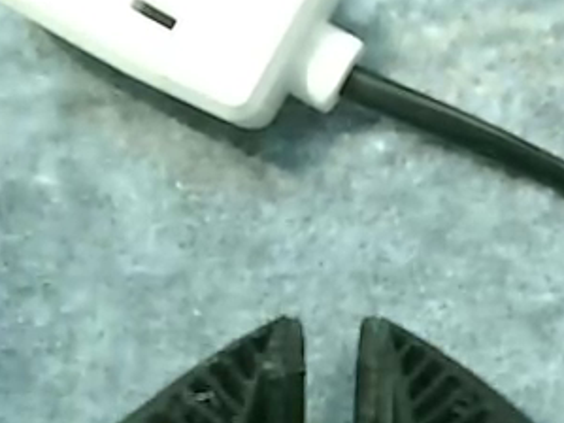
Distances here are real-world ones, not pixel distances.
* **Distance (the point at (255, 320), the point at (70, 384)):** 3 cm
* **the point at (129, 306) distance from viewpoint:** 14 cm
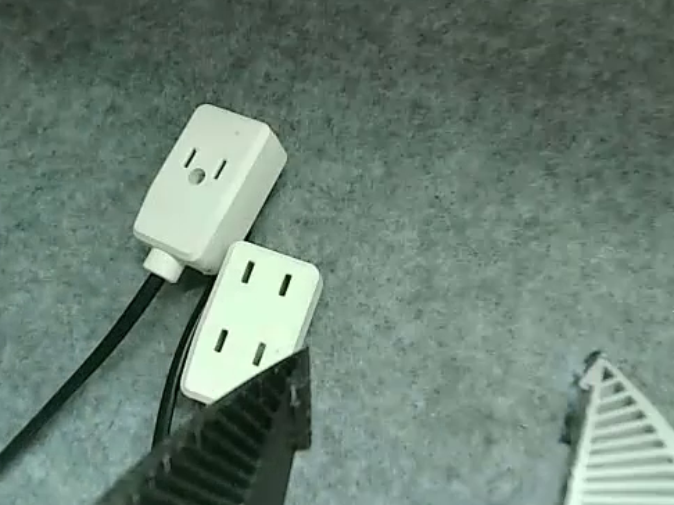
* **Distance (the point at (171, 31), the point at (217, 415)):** 17 cm
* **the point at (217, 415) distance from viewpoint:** 11 cm
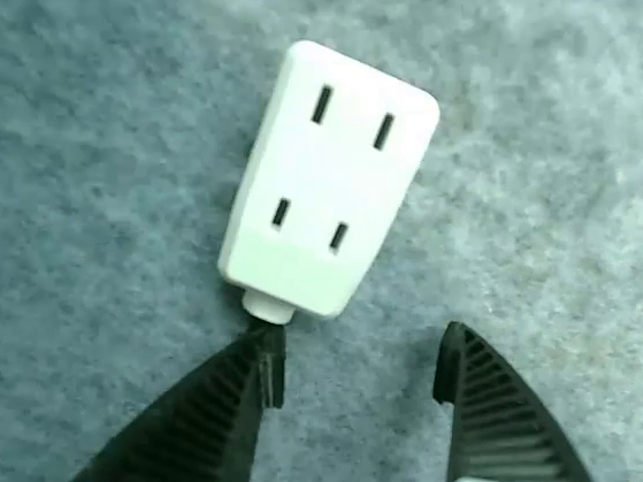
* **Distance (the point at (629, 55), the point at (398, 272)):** 7 cm
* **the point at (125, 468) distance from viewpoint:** 8 cm
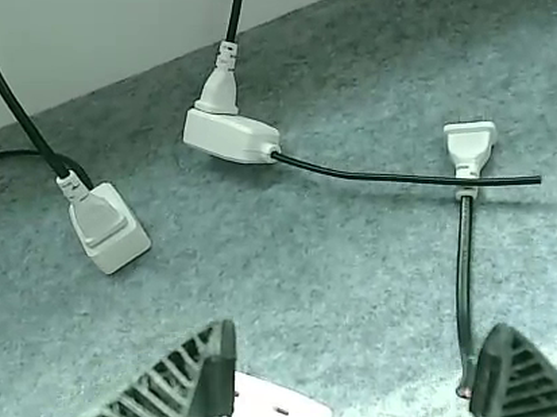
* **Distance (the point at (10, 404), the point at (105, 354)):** 5 cm
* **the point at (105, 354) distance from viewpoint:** 29 cm
